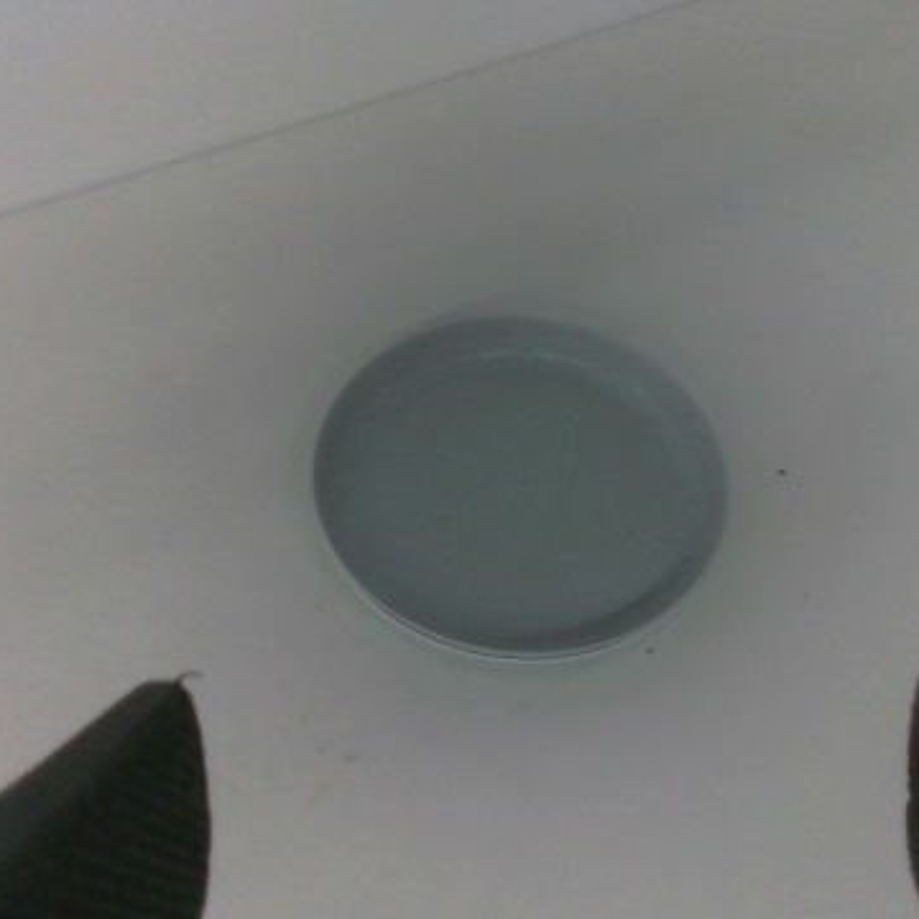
Say the depth of the grey bowl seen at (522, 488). (Unit: mm) Just the number. Answer: 536
